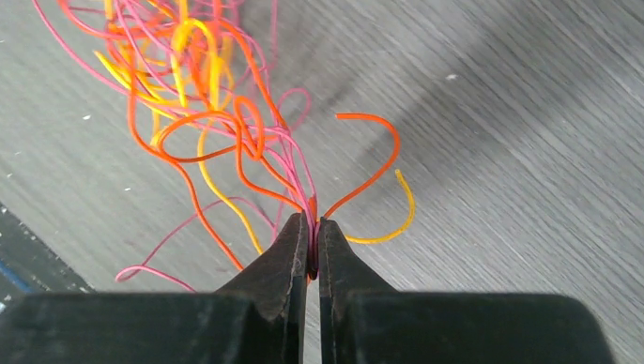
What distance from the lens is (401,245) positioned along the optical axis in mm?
211

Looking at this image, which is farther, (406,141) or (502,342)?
(406,141)

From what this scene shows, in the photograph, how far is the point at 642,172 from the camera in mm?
162

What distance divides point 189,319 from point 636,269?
0.689 ft

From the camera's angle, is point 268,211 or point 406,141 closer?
point 406,141

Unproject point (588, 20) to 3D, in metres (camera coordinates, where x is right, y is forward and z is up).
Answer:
(0.099, 0.149, 0.060)

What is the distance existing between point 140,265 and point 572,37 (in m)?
0.283

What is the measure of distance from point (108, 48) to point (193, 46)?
0.208ft

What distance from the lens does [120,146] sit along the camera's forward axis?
0.247 m

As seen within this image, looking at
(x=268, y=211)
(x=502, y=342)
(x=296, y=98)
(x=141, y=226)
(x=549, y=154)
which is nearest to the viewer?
(x=502, y=342)

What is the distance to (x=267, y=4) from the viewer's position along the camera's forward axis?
7.27 inches

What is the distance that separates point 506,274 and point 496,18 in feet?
0.390

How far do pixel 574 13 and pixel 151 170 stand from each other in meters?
0.227

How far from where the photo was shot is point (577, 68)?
15.6 centimetres

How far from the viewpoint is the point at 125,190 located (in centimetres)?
26.0

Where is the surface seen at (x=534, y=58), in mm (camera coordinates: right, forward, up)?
(84, 159, 49)

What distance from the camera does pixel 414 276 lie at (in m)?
0.216

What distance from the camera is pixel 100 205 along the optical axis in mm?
274

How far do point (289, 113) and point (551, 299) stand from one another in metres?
0.177

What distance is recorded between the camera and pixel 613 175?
16.6cm

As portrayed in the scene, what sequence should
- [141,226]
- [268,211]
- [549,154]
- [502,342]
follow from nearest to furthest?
[502,342], [549,154], [268,211], [141,226]

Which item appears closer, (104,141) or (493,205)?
(493,205)

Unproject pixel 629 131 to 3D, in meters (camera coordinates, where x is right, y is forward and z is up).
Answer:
(0.121, 0.159, 0.020)
